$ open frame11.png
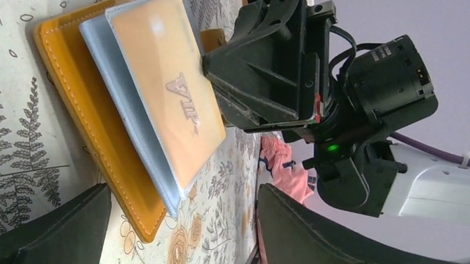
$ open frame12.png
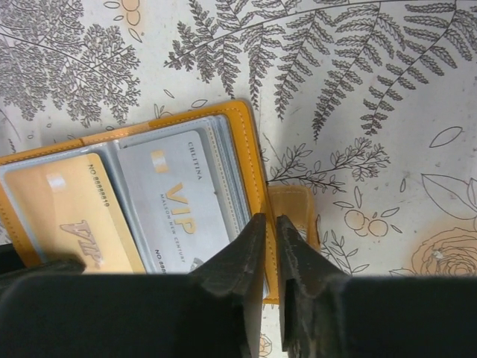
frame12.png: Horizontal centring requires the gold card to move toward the right.
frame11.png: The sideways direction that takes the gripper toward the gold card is left.
